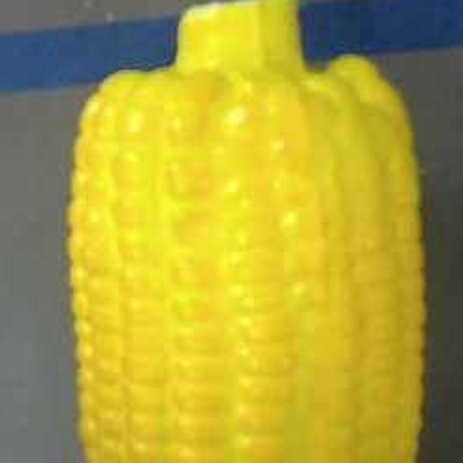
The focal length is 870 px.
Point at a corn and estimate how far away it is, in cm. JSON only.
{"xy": [247, 300], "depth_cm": 11.2}
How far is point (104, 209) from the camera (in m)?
0.12
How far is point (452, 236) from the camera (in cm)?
15.7
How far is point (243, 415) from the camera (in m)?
0.12
